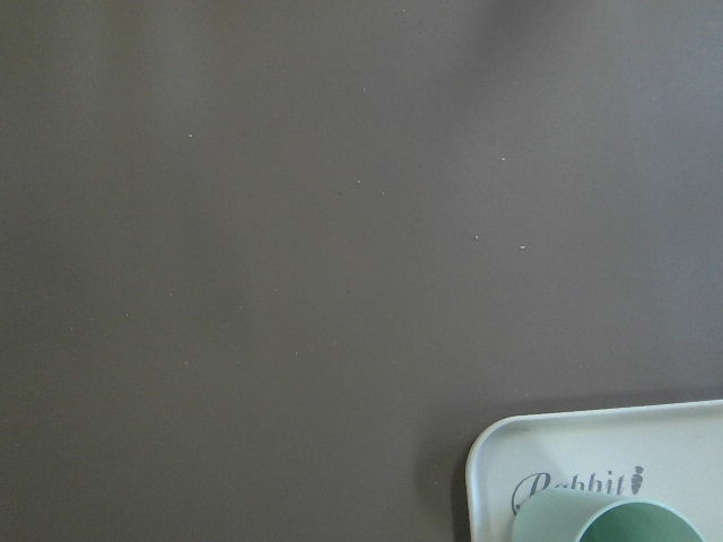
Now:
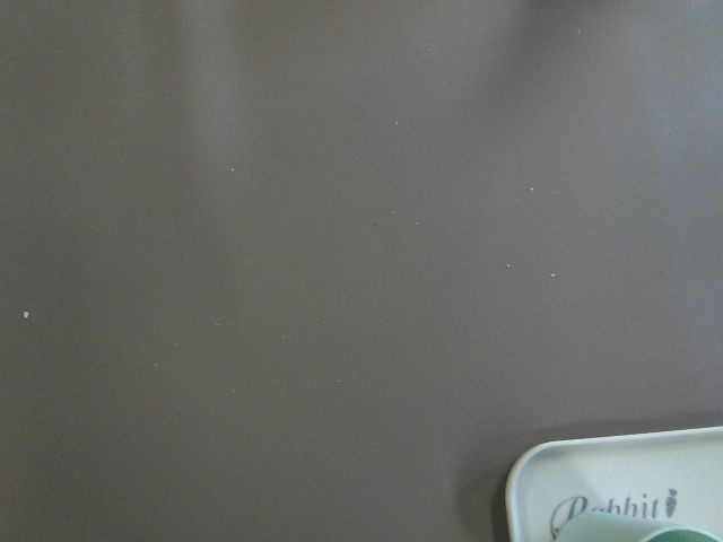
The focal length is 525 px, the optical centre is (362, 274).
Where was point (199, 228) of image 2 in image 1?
[72, 159]
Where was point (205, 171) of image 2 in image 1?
[84, 99]
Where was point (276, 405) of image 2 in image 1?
[139, 353]
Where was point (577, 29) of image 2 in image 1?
out of view
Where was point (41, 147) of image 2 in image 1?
out of view
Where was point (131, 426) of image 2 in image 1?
out of view
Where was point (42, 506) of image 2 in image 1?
out of view
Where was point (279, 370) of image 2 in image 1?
[147, 316]
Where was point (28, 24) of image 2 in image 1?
out of view
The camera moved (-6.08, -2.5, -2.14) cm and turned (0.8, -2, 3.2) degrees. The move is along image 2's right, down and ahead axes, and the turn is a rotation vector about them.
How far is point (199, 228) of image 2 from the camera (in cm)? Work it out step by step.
Match in image 1: (72, 159)
Lens distortion: small
With the camera's turn undone = (72, 159) rotated by (-0.8, 2, -3.2) degrees = (91, 184)
Shift in x = 91 - 199 = -108 px
Pixels from centre = 91 - 362 = -271 px
Depth = (focal length * move right - pixels from centre * move ahead) / shift = (525 * (-6.08) - (-271) * (-2.14)) / (-108) = (-3192 - 579.94) / (-108) = -3771.94 / (-108) = 34.9 cm
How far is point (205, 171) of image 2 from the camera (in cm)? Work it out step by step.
Match in image 1: (84, 99)
Lens distortion: small
With the camera's turn undone = (84, 99) rotated by (-0.8, 2, -3.2) degrees = (99, 125)
Shift in x = 99 - 205 = -106 px
Pixels from centre = 99 - 362 = -263 px
Depth = (focal length * move right - pixels from centre * move ahead) / shift = (525 * (-6.08) - (-263) * (-2.14)) / (-106) = (-3192 - 562.82) / (-106) = -3754.82 / (-106) = 35.4 cm
